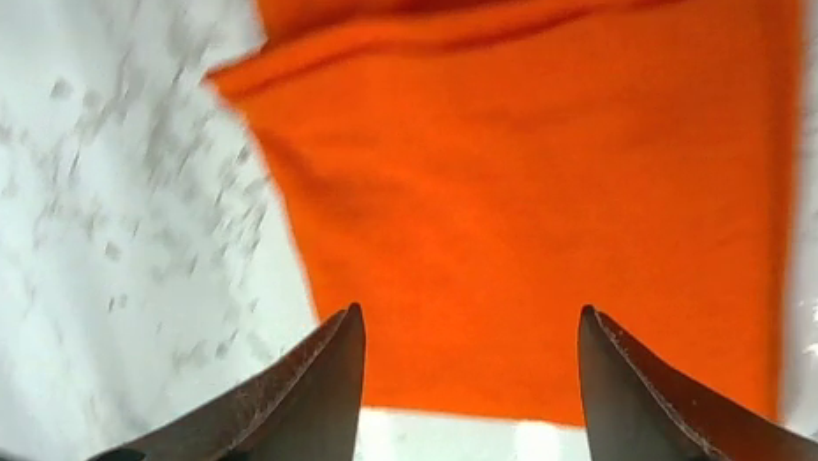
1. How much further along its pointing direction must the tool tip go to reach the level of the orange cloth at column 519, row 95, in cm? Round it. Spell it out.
Eleven centimetres.
